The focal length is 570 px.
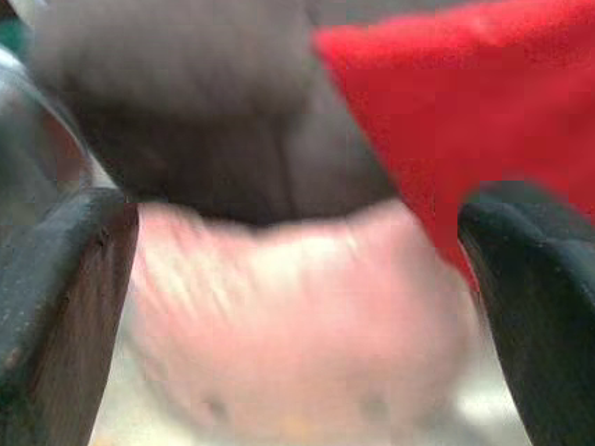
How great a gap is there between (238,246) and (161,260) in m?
0.083

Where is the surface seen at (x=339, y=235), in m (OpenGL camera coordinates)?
(0.043, -0.012, -0.592)

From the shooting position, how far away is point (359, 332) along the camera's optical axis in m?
0.569

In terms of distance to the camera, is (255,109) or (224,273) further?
(224,273)

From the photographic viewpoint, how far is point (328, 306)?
0.570 metres

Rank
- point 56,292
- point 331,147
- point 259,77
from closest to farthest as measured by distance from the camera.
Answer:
point 56,292 < point 259,77 < point 331,147

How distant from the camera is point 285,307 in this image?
576mm

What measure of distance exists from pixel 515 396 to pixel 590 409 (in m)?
0.019

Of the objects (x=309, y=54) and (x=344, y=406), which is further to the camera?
(x=344, y=406)

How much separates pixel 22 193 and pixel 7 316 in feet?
1.984

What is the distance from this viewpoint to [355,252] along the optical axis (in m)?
0.581

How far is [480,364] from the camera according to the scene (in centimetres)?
63.3

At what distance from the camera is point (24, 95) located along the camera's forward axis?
1.726ft

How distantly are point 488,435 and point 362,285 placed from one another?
0.305 metres

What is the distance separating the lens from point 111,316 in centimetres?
8.3

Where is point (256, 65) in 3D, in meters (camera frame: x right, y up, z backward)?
(-0.034, 0.131, -0.459)

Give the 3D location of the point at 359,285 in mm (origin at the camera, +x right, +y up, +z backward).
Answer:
(60, -61, -568)

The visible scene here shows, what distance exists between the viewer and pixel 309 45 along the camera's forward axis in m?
0.519

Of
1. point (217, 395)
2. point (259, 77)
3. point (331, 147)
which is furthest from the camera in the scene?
point (217, 395)

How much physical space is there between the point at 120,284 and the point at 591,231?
0.066 metres

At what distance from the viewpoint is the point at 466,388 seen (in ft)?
2.097

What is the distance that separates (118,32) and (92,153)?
155 millimetres
